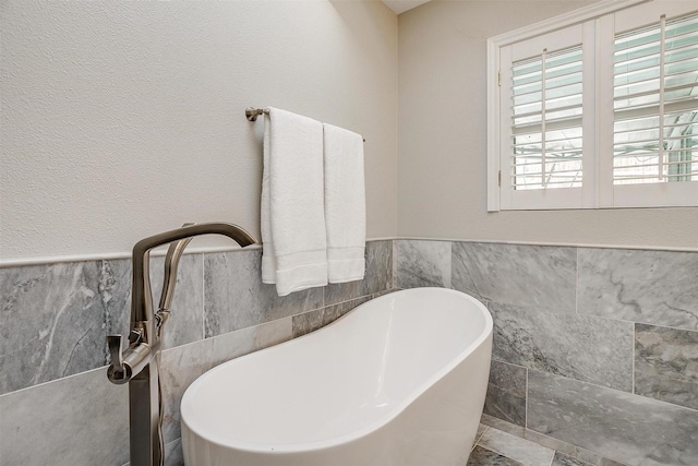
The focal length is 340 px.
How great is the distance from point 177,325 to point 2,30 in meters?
0.88

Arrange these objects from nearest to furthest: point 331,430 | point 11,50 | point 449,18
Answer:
point 11,50 → point 331,430 → point 449,18

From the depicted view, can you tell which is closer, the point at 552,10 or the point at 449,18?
the point at 552,10

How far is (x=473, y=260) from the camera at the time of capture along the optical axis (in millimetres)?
1891

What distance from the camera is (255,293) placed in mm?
1366

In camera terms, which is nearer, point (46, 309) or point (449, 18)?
point (46, 309)

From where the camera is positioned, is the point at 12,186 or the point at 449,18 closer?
the point at 12,186

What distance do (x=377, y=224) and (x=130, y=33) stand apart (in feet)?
4.80

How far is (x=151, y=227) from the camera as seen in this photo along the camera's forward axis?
41.8 inches

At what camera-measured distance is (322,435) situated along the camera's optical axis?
134 cm

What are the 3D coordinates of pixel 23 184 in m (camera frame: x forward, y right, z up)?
(0.83, -0.80, 0.12)

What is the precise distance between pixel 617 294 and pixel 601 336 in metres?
0.21

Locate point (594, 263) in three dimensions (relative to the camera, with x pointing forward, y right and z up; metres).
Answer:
(1.54, 1.12, -0.14)

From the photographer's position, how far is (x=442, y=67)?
2.03 m

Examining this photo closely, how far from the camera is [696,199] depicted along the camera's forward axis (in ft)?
4.42

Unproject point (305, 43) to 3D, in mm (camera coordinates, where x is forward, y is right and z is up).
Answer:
(1596, -204, 897)

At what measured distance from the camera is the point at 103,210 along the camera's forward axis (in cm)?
96

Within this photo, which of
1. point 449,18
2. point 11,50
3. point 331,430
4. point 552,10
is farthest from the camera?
point 449,18

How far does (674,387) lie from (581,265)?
57 cm

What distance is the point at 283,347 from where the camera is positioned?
137 centimetres

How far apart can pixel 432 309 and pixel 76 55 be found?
1.73m

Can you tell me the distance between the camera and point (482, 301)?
1865mm

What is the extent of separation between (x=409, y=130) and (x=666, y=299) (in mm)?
1530
